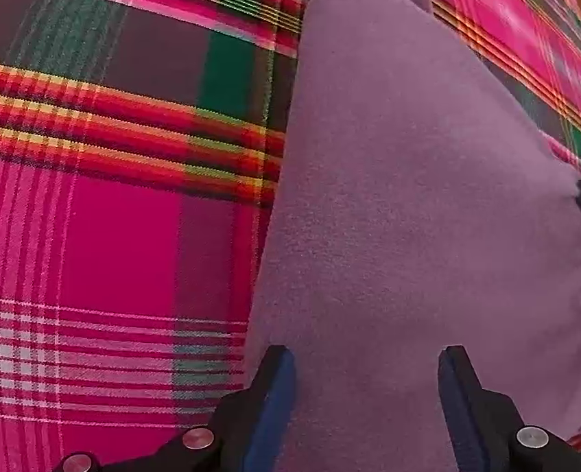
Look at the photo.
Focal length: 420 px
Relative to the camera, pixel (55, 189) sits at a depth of 11 centimeters.
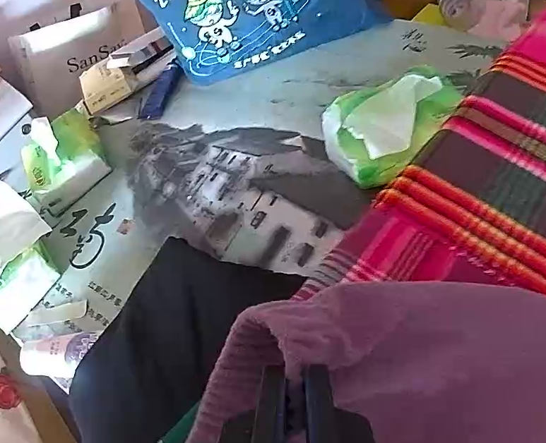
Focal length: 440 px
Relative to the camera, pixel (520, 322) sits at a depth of 15 centimeters.
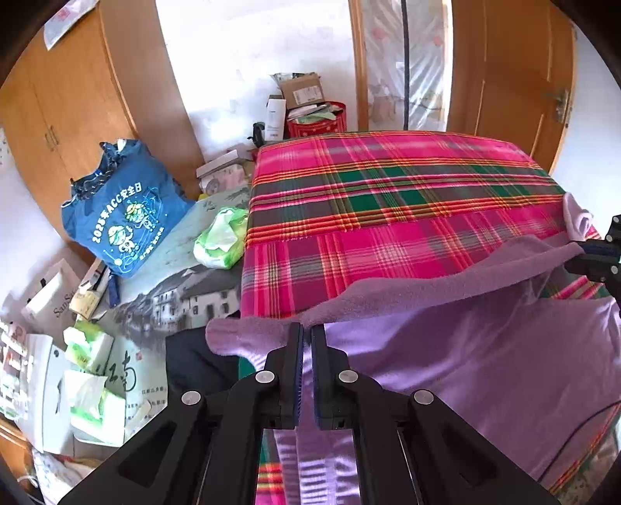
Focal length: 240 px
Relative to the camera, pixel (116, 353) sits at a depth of 35 centimeters.
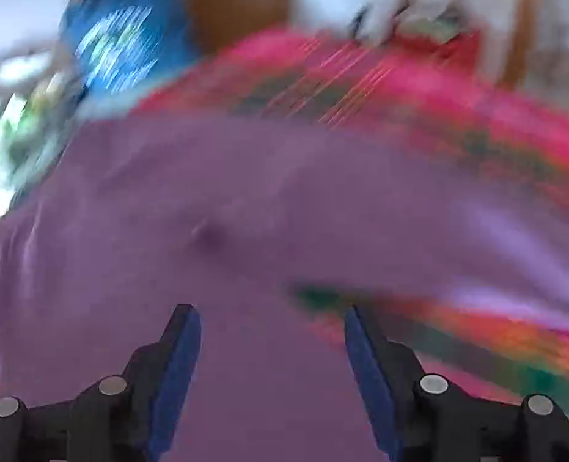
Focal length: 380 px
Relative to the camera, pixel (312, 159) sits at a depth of 39 centimeters.
